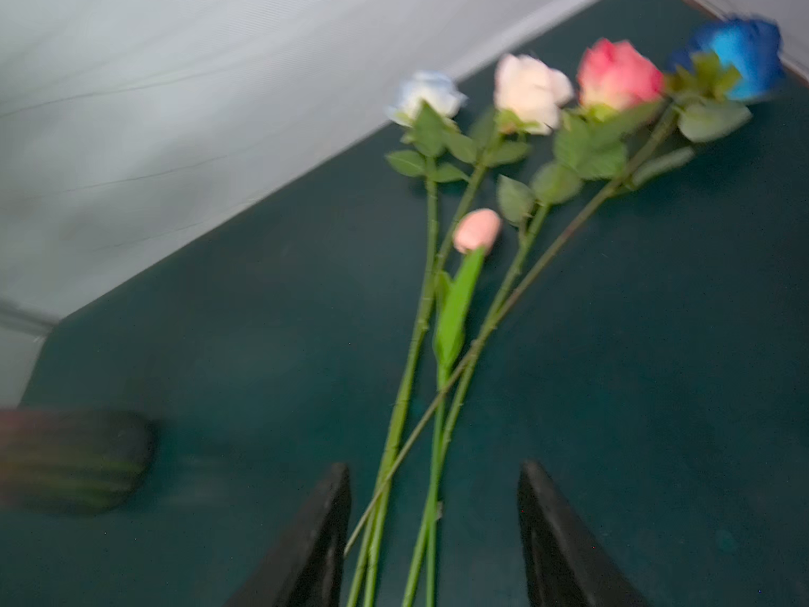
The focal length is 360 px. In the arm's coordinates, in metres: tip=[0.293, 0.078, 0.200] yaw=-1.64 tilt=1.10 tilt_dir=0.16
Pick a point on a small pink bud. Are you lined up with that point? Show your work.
Small pink bud: pixel (477, 228)
Spot straight below the gripper: (542, 517)
Offset right in the picture ≈ -0.017 m
Offset up in the picture ≈ 0.218 m
Picture right, in the arm's axes = (cos(yaw), sin(yaw)) = (cos(-1.64), sin(-1.64)) = (-0.069, -0.998)
Picture up, in the arm's axes = (-sin(yaw), cos(yaw)) = (0.998, -0.069)
Move = offset right * picture right + offset up * picture up = -0.017 * (-0.069, -0.998) + 0.218 * (0.998, -0.069) = (0.219, 0.002) m
New position = tip + move = (0.293, 0.078) + (0.219, 0.002) = (0.512, 0.080) m
Length of the move = sqrt(0.219^2 + 0.002^2) = 0.219 m
Lined up (within 0.02 m)? 0.219 >= 0.02, so no
